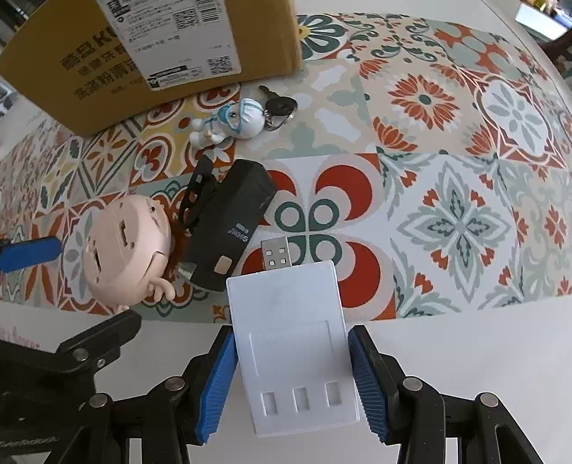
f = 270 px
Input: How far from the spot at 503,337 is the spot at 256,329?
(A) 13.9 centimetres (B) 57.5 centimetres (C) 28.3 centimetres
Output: (A)
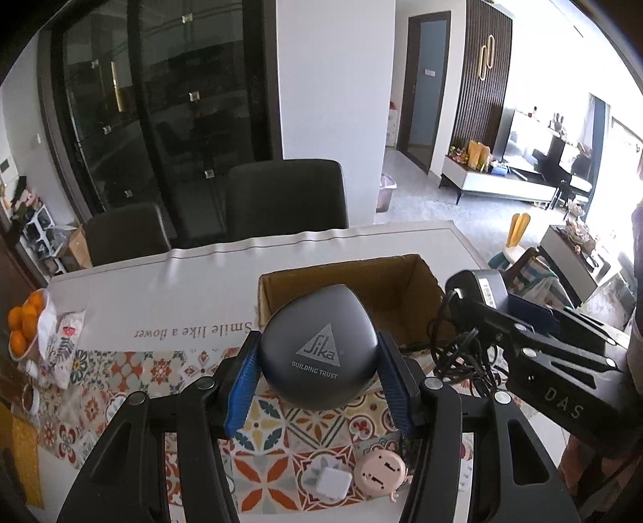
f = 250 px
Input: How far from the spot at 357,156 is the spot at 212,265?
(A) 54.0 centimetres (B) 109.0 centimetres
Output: (B)
